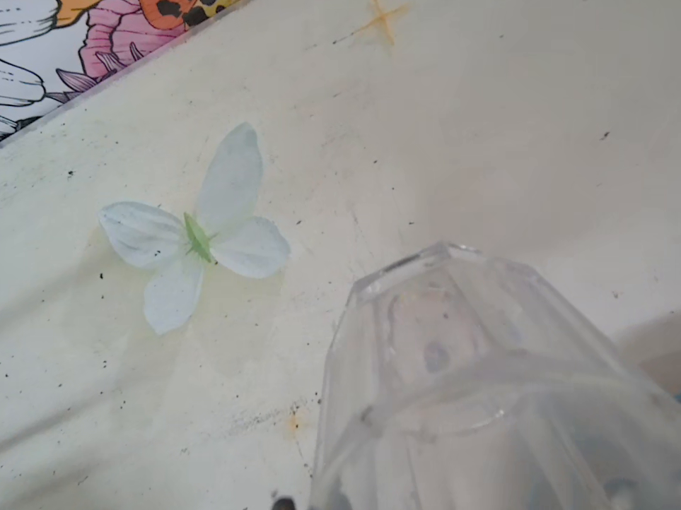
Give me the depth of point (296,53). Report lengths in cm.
The camera sees point (296,53) at a depth of 26.1 cm.
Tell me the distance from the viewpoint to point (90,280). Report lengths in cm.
The range from the camera to point (90,280) is 26.6 cm.
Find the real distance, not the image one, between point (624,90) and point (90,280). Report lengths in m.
Measured point to point, point (624,90) and point (90,280) are 0.286 m apart.
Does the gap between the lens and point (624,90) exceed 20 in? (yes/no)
No
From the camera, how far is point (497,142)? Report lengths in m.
The z-distance from the camera to point (497,142) is 0.226 m.
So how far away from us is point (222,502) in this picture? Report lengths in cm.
Point (222,502) is at a depth of 22.5 cm.
